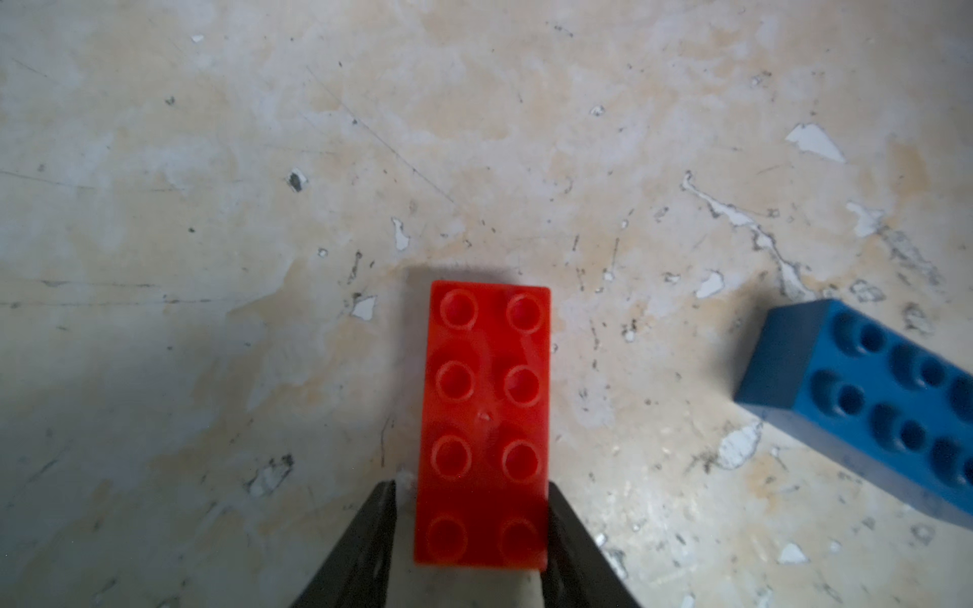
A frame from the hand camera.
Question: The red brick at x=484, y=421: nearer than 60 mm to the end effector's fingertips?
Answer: Yes.

